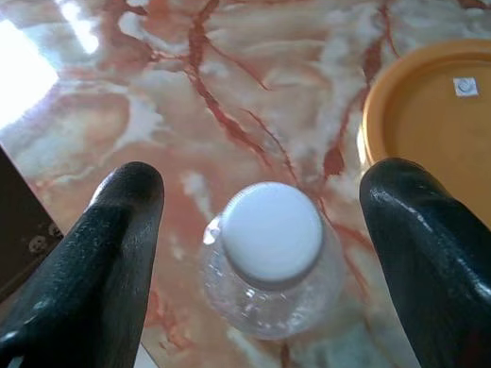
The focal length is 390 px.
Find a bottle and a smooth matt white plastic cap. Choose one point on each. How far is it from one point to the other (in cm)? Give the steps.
Bottle: pixel (275, 266), depth ≈ 10.3 cm
Smooth matt white plastic cap: pixel (270, 224), depth ≈ 10.8 cm
Offset in the image plane ≈ 1.1 cm
Depth offset = 10.8 - 10.3 = 0.5 cm
Total distance = √(offset in the image plane² + depth offset²) = √(1.1² + 0.5²) = 1.2 cm
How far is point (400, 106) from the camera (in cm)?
21.6
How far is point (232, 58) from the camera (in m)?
0.310
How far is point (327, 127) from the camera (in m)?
0.276
